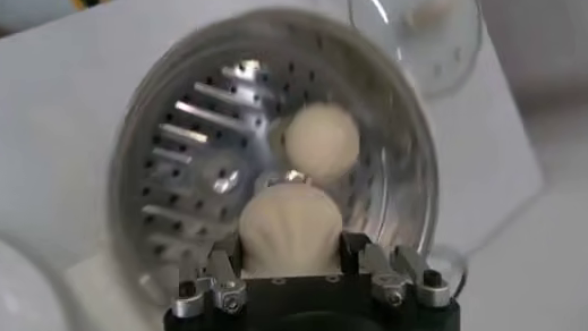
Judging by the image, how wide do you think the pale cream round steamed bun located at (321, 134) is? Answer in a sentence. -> For the pale cream round steamed bun located at (321, 134), the width is 7.4 cm.
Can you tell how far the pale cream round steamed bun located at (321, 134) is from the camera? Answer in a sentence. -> The z-distance from the camera to the pale cream round steamed bun located at (321, 134) is 35.9 cm.
